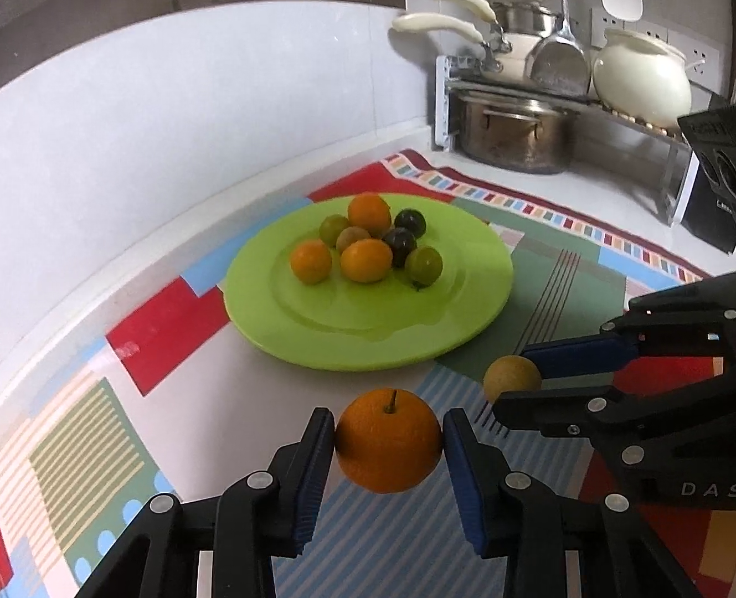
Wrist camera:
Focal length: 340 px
depth of point (320, 545)
approx. 12.2 centimeters
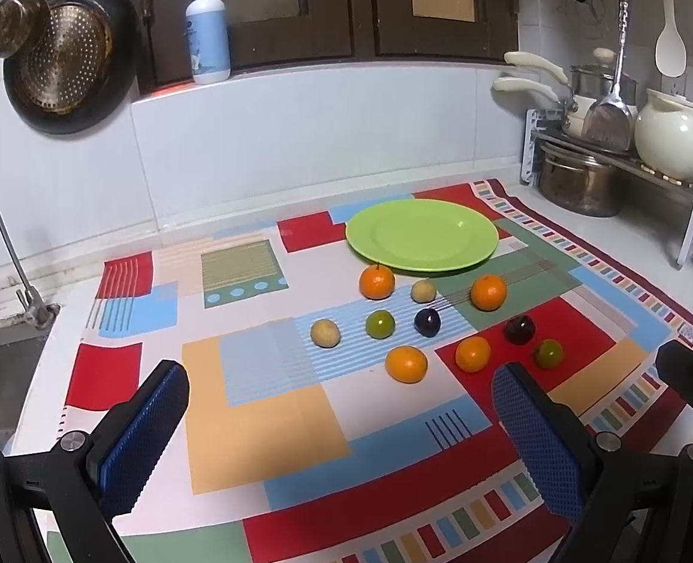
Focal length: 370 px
depth of point (51, 160)
approx. 39.6 centimeters
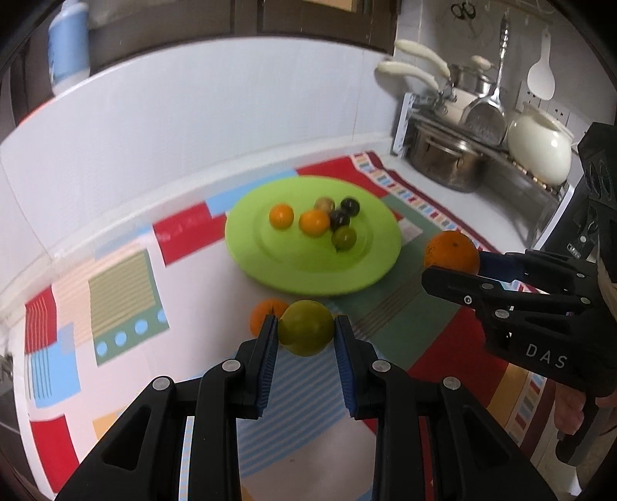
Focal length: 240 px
depth of point (206, 101)
approx. 23.5 centimeters
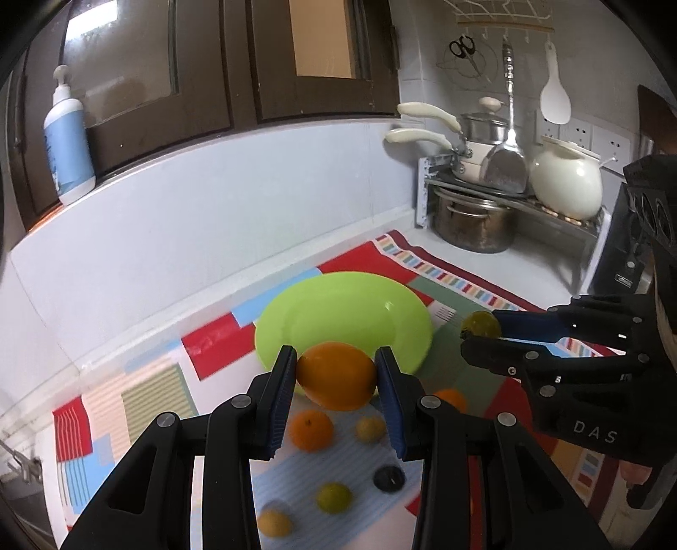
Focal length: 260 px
depth of point (214, 240)
approx. 31.6 centimeters
